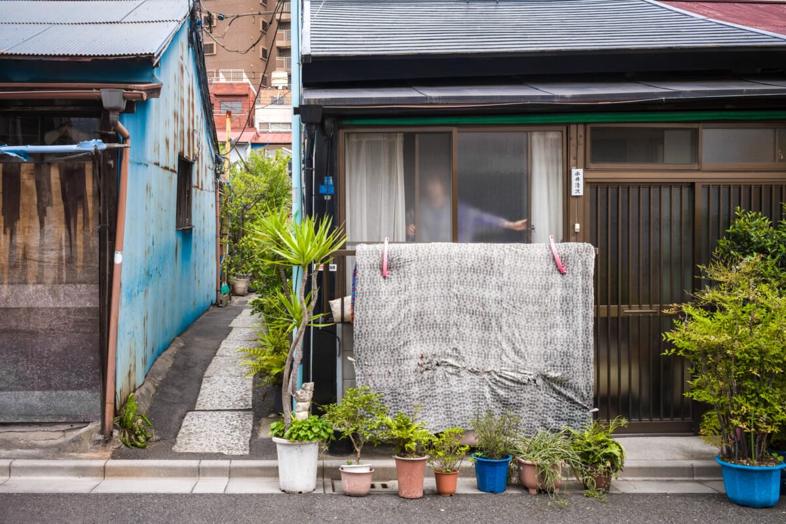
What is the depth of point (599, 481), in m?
6.50
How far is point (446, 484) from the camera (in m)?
6.41
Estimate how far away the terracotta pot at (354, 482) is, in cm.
638.7
